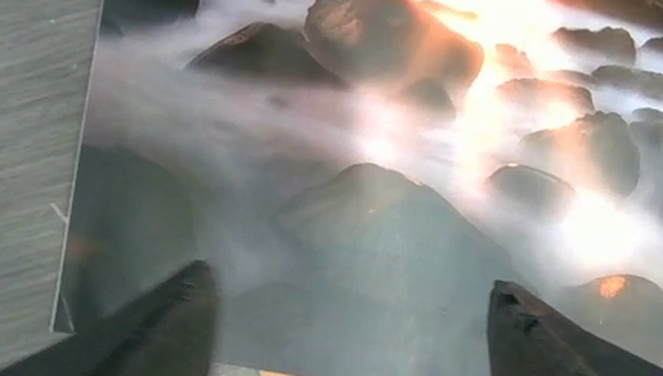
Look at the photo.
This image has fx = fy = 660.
Prompt: What depth does the camera see the point at [89, 191] at? Give it in cm. Just the number.
Response: 29.0

Prompt: I need to know if the point at [103, 9] is closer than 56 cm to the camera. (Y/N)
Response: Y.

Prompt: Tell me how far into the scene the point at [448, 286] sits, measured from the camera. Give it in cm. Just the number.
Response: 30.6

Prompt: What's the distance to the point at [608, 215] from the camera position? Give it in cm. Just the number.
Response: 30.4

Prompt: Give the 3D distance separating the point at [361, 137] and the point at [343, 25]. Give it in cm. Just the number.
Response: 4.8

Prompt: For this image, determine the depth of the point at [204, 20]. Give it in cm. Just the number.
Response: 27.8

Prompt: Find the depth of the point at [343, 25]. Give it in cm. Just the number.
Response: 28.2

Prompt: Compute the depth of the point at [361, 137] in camera coordinates. Give it in cm. Just the number.
Response: 29.1

